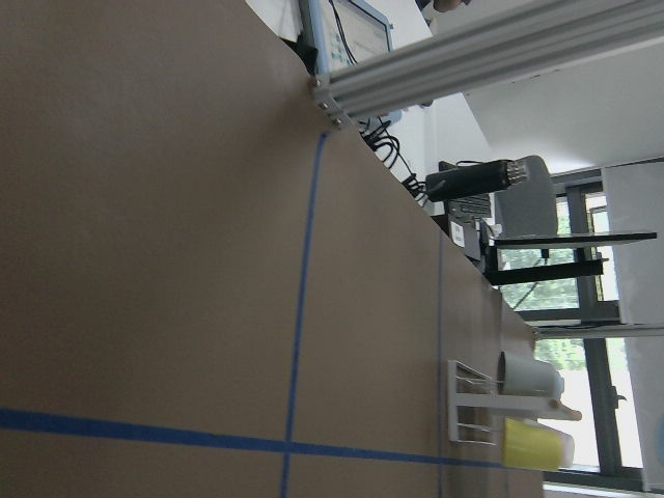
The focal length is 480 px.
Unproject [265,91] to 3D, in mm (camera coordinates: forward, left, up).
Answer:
(491, 69, 163)

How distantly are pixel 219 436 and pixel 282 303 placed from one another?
13.9 centimetres

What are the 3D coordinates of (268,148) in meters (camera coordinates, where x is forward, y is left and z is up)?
(0.484, 0.065, 0.103)

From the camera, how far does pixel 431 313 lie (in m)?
0.81

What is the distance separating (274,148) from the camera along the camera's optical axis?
1.622ft

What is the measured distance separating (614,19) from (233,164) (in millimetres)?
356

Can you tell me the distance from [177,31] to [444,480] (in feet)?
2.37

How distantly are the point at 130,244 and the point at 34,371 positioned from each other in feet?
0.33

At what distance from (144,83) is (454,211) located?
1032mm

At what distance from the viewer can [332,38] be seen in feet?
2.59

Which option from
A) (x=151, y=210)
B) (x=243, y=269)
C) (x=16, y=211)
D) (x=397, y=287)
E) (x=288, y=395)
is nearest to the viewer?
(x=16, y=211)

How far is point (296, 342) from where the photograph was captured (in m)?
0.49

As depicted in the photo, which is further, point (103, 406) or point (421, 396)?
point (421, 396)

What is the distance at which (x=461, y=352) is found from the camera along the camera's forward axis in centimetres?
91.8

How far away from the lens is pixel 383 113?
0.57 m

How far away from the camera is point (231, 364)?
0.41 m

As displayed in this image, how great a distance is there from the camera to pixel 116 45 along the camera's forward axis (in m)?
0.35

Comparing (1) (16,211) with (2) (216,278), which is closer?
(1) (16,211)

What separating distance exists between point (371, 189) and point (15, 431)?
0.51 m

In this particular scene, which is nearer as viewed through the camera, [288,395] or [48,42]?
[48,42]

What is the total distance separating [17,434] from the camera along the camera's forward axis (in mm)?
264

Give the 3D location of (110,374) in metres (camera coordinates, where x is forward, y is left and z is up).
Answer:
(0.315, 0.145, -0.080)

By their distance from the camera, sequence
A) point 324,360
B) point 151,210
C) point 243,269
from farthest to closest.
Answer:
1. point 324,360
2. point 243,269
3. point 151,210
